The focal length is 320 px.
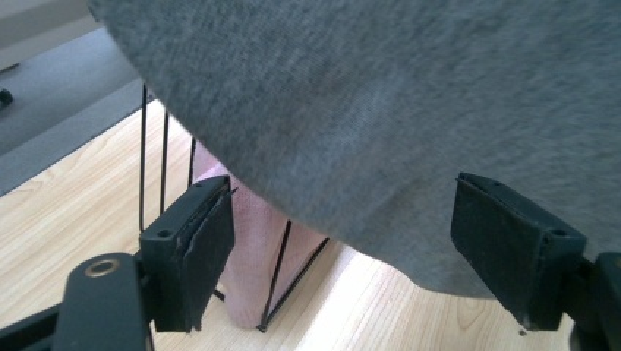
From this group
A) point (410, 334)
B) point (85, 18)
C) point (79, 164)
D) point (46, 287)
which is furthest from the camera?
point (85, 18)

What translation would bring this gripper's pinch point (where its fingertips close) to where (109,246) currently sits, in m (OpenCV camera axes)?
(-0.208, 0.062, 0.196)

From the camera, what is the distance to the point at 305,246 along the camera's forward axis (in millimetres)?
262

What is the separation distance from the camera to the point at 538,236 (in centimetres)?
6.6

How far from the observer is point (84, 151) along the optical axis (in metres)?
0.40

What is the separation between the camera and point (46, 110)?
4.504 ft

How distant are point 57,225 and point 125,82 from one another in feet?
4.67

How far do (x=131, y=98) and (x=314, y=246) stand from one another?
1.46 m

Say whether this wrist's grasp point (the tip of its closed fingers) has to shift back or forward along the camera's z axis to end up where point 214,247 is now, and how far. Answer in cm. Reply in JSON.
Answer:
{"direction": "back", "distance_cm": 2.7}

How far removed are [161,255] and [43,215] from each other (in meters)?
0.37

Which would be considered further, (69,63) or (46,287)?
(69,63)

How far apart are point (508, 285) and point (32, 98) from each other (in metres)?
1.91

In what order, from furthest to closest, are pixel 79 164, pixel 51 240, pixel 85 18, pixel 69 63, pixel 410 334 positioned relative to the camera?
pixel 69 63 → pixel 85 18 → pixel 79 164 → pixel 51 240 → pixel 410 334

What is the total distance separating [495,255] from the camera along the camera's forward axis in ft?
0.27

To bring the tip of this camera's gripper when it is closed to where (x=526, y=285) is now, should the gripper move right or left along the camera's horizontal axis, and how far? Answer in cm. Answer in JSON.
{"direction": "right", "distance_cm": 3.8}

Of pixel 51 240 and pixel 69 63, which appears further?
pixel 69 63

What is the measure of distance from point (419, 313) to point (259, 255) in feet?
0.52

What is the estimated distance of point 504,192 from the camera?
84mm

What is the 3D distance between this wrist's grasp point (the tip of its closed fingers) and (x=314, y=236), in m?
0.16

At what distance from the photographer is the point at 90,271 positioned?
0.205 ft

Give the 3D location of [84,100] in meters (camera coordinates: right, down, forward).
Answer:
(-1.020, -0.340, 1.417)

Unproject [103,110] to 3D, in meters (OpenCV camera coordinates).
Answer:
(-0.904, -0.284, 1.373)

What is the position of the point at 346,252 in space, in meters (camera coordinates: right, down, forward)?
(0.034, 0.073, 0.305)

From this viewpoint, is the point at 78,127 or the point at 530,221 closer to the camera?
the point at 530,221

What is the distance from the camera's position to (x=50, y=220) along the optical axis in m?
0.33

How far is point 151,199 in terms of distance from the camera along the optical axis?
1.138 ft

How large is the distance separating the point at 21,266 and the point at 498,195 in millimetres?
395
